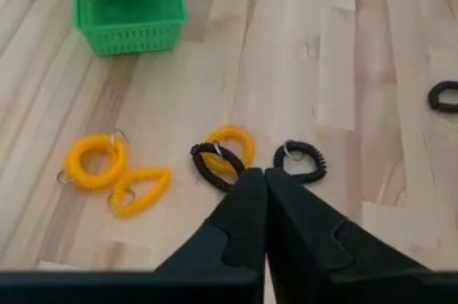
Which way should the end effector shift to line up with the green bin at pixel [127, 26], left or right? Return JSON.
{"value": "left"}
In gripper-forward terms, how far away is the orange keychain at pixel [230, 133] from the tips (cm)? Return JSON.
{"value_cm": 30.1}
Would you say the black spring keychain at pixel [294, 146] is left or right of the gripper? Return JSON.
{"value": "right"}
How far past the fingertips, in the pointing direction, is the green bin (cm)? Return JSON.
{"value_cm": 34.1}
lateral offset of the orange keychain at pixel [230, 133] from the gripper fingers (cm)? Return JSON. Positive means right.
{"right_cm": -0.8}
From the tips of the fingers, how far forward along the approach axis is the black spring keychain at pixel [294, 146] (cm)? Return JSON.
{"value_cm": 29.7}
